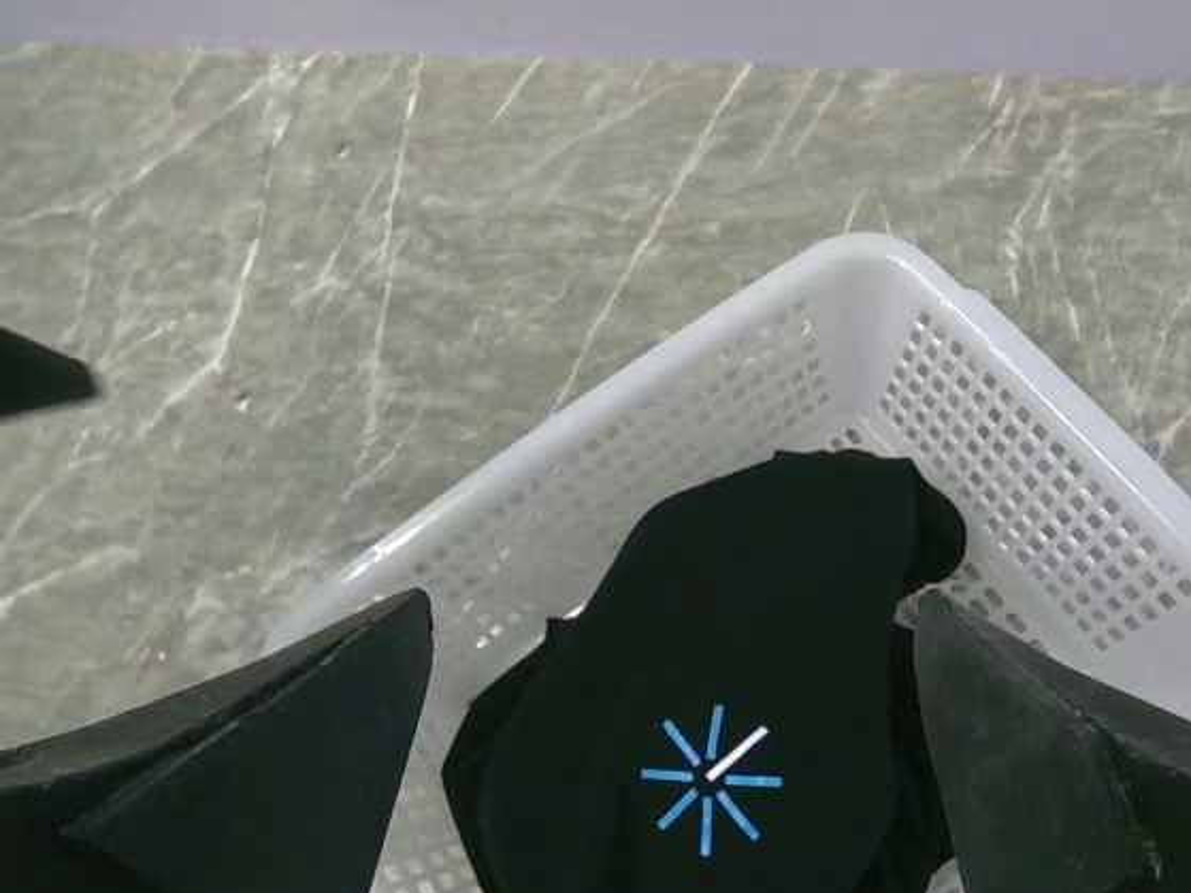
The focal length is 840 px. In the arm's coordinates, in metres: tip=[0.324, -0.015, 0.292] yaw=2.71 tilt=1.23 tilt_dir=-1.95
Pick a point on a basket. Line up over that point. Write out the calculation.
Basket: at (1066, 491)
Going straight down, the gripper lands at: (758, 717)
Offset right in the picture ≈ 0.129 m
Offset up in the picture ≈ 0.095 m
Picture right, in the arm's axes = (cos(yaw), sin(yaw)) = (cos(2.71), sin(2.71)) = (-0.908, 0.418)
Picture up, in the arm's axes = (-sin(yaw), cos(yaw)) = (-0.418, -0.908)
Move = offset right * picture right + offset up * picture up = 0.129 * (-0.908, 0.418) + 0.095 * (-0.418, -0.908) = (-0.157, -0.032) m
New position = tip + move = (0.324, -0.015) + (-0.157, -0.032) = (0.167, -0.047) m
Length of the move = sqrt((-0.157)^2 + (-0.032)^2) = 0.160 m
Lined up to begin with (within 0.02 m)? 0.160 >= 0.02, so no
